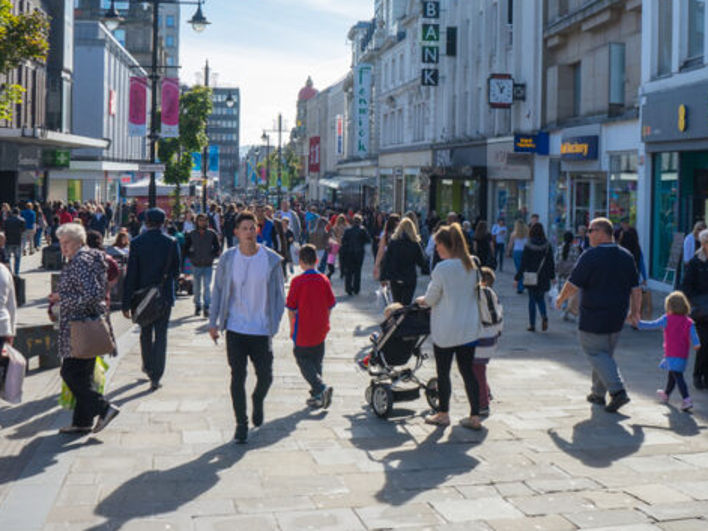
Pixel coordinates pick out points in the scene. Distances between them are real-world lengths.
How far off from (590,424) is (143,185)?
34330 mm

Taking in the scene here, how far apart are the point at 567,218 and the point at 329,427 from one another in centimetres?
2101

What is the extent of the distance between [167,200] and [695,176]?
32.3 metres

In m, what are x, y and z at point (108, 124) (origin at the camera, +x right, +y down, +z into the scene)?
(-19.35, -11.21, 74.26)

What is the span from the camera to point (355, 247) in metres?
19.3

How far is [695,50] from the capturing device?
19.8m

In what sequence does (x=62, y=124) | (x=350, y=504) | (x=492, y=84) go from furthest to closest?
(x=62, y=124) → (x=492, y=84) → (x=350, y=504)

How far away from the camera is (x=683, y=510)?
19.9 feet

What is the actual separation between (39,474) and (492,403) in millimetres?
4378

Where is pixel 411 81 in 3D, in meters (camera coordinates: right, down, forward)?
(3.24, -10.37, 52.18)

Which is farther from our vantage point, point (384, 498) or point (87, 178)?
point (87, 178)

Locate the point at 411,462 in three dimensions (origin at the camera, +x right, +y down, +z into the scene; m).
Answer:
(0.44, 1.50, 7.24)

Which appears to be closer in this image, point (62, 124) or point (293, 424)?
point (293, 424)

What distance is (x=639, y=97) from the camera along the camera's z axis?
2199 cm

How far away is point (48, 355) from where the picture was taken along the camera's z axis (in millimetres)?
11170

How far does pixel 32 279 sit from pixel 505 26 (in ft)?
65.2

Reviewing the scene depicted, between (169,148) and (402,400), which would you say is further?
(169,148)

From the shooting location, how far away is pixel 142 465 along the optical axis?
7097 mm

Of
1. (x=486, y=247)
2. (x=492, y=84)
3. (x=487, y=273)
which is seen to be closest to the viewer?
(x=487, y=273)

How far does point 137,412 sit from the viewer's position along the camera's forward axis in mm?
8843

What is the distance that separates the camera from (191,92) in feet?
182

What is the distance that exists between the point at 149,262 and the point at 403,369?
2.83 metres

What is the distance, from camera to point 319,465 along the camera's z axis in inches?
280
